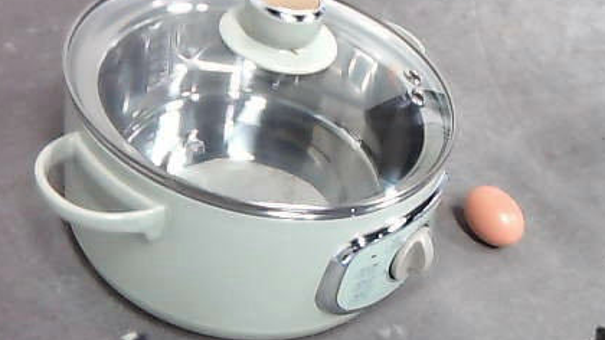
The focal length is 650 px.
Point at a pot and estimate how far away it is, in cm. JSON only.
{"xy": [252, 149], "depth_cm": 53.7}
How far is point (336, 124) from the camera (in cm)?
51.8
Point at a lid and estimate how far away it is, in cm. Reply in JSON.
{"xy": [260, 65], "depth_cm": 37.2}
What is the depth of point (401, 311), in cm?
48.8
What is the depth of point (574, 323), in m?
0.527
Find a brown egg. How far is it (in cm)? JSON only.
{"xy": [493, 213], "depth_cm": 54.9}
